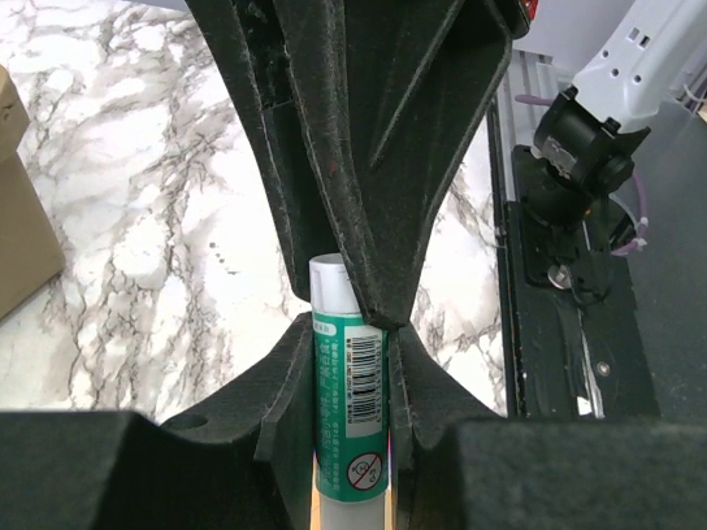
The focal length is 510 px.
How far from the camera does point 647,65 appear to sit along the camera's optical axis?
370 mm

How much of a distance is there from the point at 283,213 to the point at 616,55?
378 mm

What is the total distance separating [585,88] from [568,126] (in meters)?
0.034

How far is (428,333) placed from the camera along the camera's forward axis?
45.2cm

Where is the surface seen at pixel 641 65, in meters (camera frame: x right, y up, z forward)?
(0.219, 0.152, 0.373)

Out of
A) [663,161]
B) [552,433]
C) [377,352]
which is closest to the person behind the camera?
[552,433]

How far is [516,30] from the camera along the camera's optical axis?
0.413ft

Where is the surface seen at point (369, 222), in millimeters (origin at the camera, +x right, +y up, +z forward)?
(4, 9, 114)

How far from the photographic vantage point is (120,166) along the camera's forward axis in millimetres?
520

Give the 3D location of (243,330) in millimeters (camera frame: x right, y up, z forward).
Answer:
(-92, -55, 432)

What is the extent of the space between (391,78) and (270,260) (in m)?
0.372

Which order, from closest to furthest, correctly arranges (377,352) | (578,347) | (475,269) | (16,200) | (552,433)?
(552,433)
(377,352)
(16,200)
(578,347)
(475,269)

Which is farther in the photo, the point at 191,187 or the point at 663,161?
the point at 663,161

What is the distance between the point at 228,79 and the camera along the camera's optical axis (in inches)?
4.44

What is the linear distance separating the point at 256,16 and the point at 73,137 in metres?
0.514

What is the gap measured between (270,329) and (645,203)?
0.450 metres

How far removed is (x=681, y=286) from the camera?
511mm

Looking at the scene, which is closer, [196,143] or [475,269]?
[475,269]

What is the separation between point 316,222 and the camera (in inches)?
4.84

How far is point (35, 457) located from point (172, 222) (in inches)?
18.96

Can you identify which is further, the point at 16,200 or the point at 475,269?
the point at 475,269

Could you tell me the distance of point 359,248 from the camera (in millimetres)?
112

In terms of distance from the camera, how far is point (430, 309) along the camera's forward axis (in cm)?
46.6
